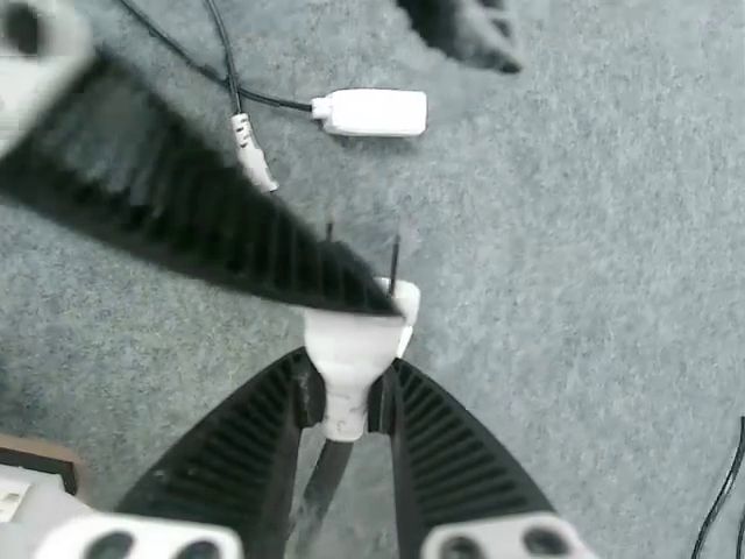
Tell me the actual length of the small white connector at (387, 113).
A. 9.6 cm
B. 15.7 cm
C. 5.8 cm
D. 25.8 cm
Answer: C.
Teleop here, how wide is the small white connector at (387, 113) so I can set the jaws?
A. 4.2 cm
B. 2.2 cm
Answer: B.
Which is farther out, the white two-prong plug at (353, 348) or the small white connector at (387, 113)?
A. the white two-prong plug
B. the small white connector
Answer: B.
